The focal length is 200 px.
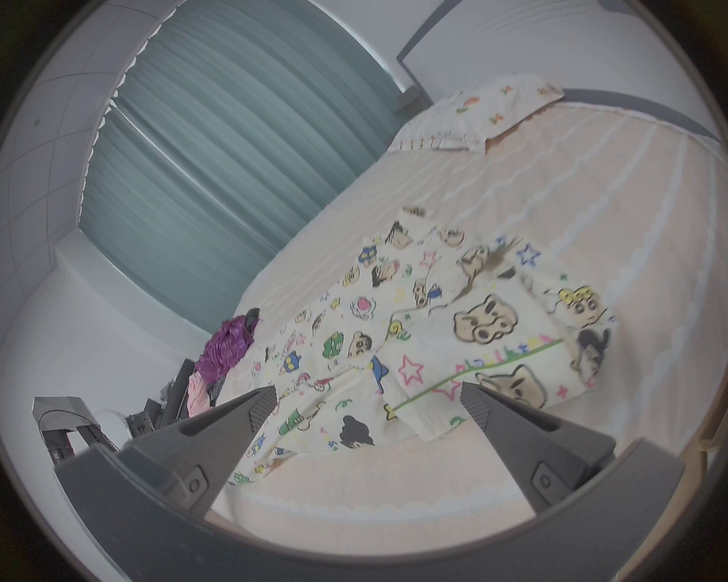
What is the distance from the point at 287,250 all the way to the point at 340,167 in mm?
763

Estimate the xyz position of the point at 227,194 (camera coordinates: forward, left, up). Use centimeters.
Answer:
(128.7, 110.6, 78.4)

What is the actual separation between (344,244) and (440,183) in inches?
11.73

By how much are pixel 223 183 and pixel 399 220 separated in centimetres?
166.2

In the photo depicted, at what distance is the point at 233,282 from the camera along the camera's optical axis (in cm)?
175.1

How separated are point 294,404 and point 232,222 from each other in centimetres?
171.3

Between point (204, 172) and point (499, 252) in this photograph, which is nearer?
point (499, 252)

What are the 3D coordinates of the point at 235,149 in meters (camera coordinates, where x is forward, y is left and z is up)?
(1.098, 0.964, 1.067)

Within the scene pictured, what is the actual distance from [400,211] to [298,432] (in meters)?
0.371

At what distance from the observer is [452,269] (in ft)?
0.685

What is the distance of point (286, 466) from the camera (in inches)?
8.05

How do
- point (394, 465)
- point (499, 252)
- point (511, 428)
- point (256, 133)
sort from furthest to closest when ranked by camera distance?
point (256, 133), point (499, 252), point (394, 465), point (511, 428)

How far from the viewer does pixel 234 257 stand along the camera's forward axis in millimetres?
1607

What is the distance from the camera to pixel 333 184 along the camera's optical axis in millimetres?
1398

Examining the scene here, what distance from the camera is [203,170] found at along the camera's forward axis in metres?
1.122

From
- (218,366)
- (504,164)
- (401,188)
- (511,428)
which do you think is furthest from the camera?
(218,366)

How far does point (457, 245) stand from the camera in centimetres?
23.6

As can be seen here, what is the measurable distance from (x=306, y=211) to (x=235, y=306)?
1.329 m

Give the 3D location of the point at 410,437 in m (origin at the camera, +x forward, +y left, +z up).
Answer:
(0.147, -0.041, -0.130)

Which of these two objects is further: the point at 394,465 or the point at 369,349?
the point at 369,349

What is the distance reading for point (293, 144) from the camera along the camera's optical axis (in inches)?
46.29

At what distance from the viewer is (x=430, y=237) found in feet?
0.920
